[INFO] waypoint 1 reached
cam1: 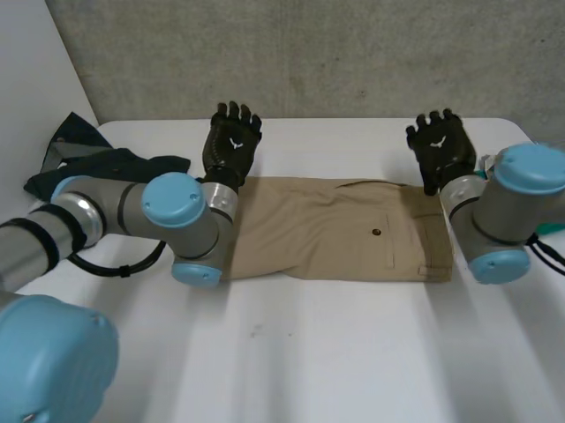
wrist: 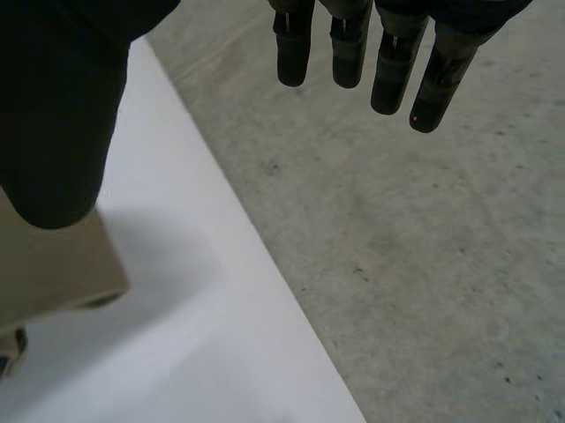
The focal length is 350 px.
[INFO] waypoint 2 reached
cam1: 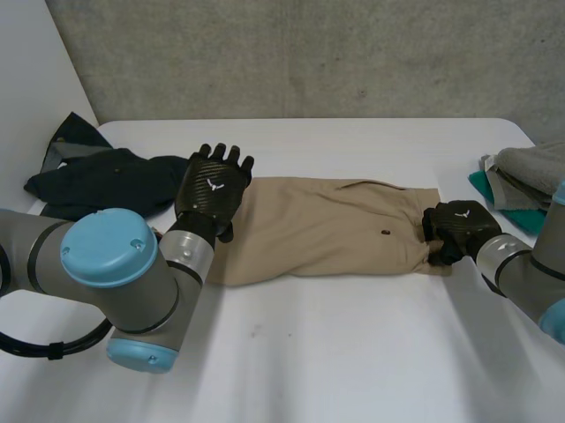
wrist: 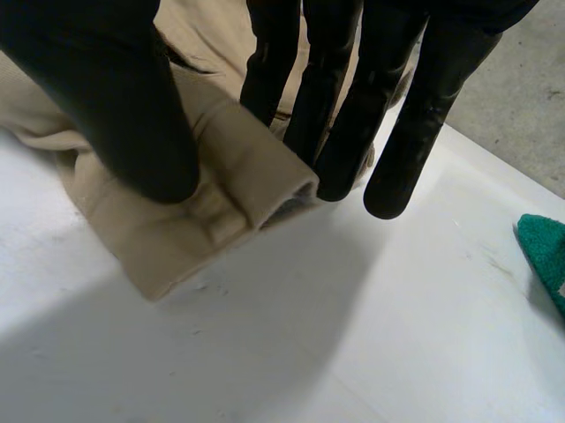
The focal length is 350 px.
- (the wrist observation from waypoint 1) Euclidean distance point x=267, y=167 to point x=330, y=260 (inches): 6.8
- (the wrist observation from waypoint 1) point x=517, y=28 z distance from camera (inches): 18.0
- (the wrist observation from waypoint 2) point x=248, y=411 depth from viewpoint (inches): 3.6
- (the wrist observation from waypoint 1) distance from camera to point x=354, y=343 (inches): 20.7
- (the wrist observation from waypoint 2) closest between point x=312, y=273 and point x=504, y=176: point x=312, y=273
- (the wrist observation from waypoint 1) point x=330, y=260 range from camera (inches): 20.8
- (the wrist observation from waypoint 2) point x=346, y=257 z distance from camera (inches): 6.3
